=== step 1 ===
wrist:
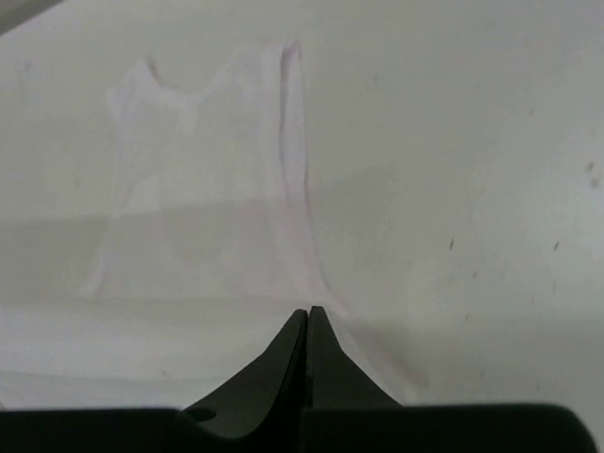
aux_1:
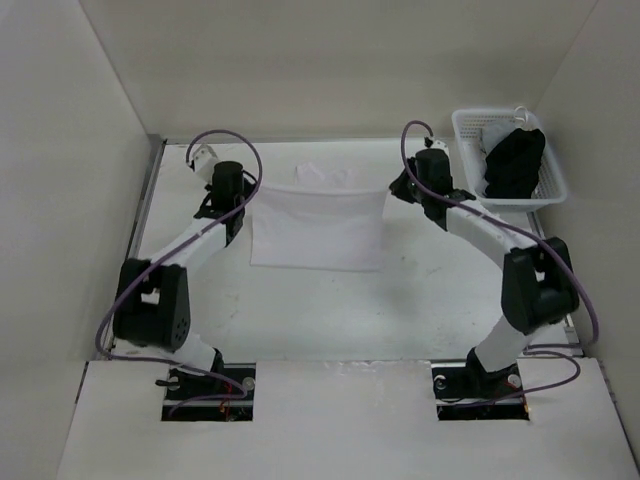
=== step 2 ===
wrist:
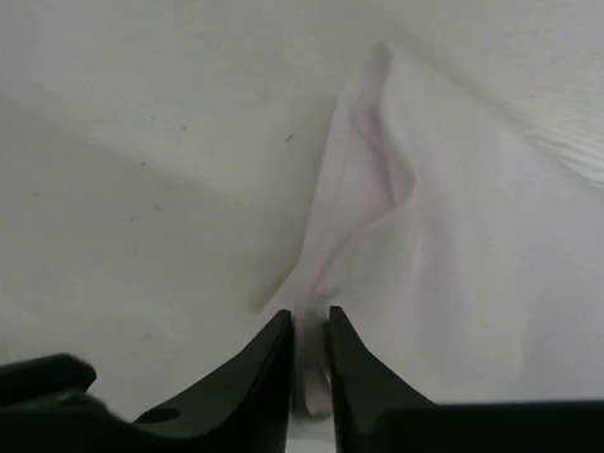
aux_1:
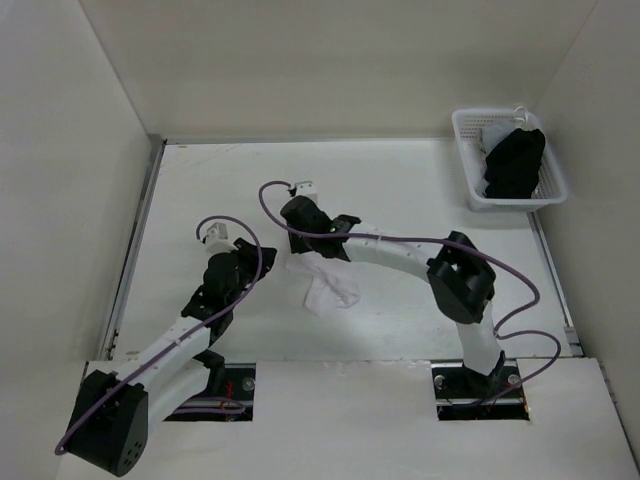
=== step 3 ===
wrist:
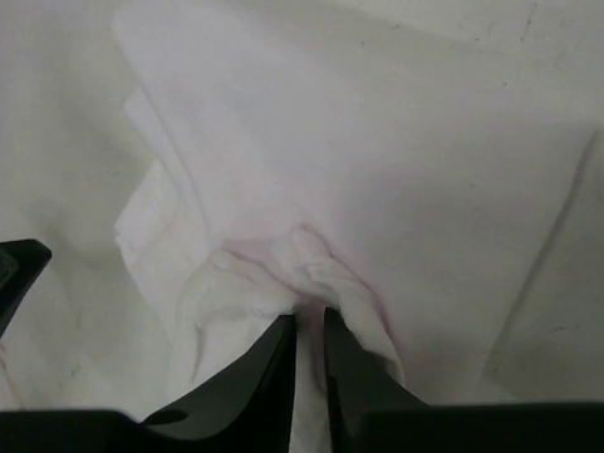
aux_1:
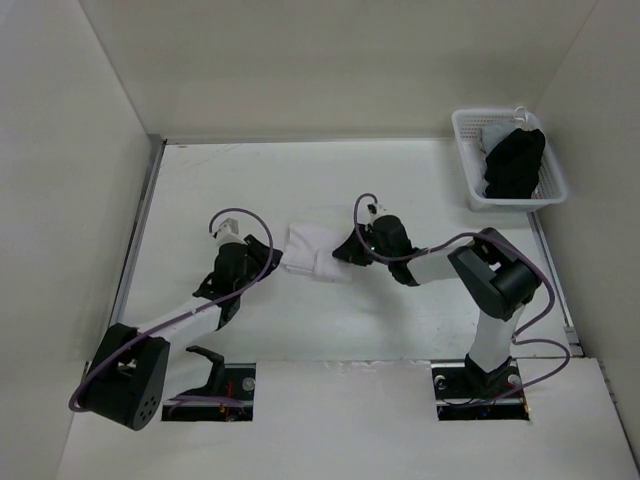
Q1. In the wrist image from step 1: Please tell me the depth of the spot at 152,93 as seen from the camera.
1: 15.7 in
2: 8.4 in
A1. 1

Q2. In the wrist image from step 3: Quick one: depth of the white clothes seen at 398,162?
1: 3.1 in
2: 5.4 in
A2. 2

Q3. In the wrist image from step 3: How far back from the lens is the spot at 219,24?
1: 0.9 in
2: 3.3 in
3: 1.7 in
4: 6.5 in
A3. 4

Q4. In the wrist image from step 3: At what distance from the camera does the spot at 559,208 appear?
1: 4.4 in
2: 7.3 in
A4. 1

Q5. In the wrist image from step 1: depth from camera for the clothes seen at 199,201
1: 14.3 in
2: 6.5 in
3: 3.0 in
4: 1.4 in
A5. 1

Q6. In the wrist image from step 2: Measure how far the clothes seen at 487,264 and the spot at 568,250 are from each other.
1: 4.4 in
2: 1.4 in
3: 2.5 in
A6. 2

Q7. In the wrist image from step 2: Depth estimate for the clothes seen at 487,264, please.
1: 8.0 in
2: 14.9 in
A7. 1

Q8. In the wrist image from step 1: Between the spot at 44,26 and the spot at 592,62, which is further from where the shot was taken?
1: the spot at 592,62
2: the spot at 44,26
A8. 2

